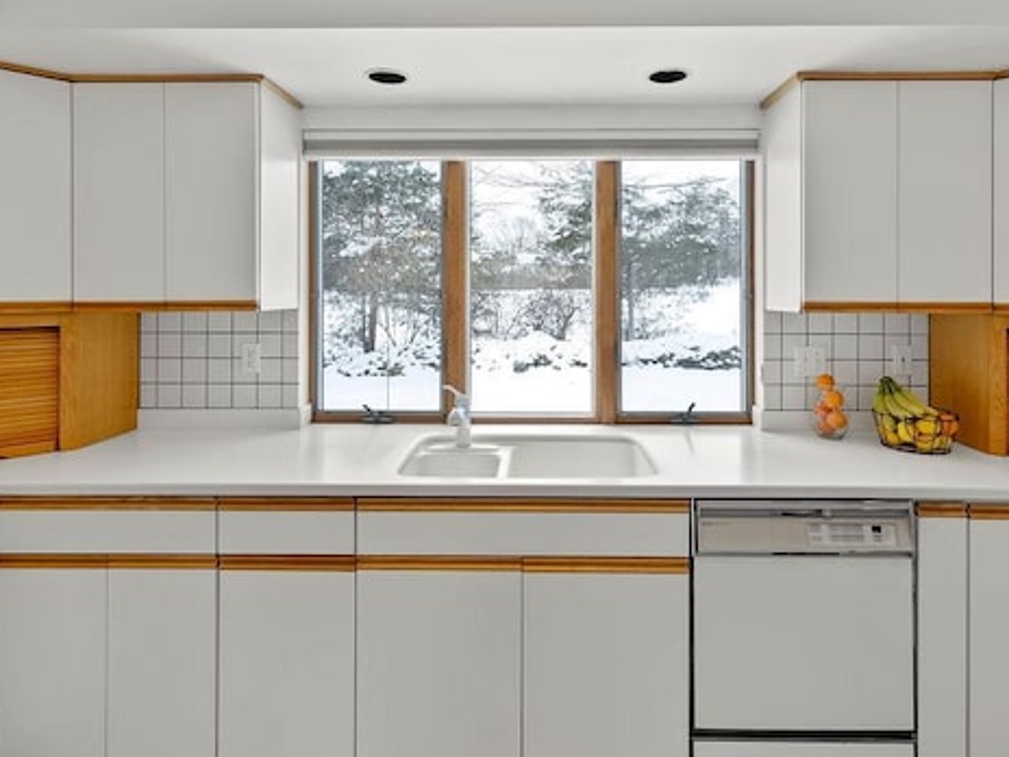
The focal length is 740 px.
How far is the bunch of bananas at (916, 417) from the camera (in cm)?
233.2
